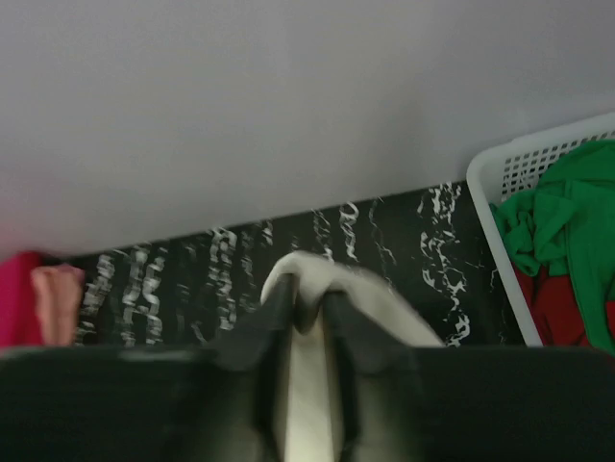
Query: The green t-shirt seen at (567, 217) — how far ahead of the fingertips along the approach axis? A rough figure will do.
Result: 18 centimetres
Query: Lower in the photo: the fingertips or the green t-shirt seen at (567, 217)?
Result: the fingertips
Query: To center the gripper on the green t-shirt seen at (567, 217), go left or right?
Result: right
